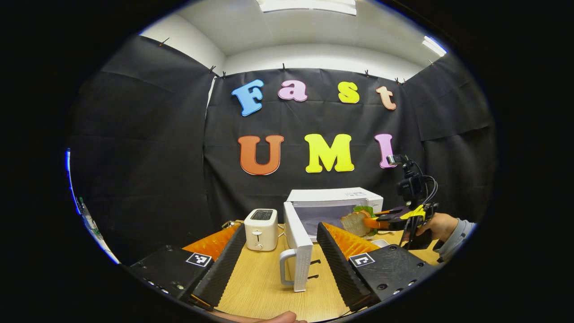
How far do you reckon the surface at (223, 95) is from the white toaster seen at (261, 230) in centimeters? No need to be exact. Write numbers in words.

One hundred thirteen centimetres

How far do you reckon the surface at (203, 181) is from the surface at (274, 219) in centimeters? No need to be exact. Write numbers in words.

Fifty-nine centimetres

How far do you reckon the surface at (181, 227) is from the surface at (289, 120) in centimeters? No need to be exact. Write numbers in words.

One hundred ten centimetres

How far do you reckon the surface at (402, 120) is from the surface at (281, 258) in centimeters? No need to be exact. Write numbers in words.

One hundred forty-one centimetres

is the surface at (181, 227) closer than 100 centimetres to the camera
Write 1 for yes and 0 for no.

1

